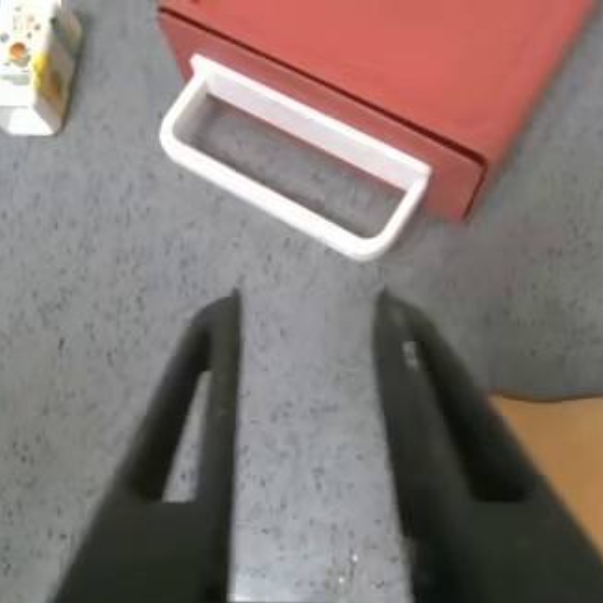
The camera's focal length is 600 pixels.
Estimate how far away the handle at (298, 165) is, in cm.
34.5
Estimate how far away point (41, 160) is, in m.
0.404
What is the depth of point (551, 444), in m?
0.298
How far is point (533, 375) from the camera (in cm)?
32.8
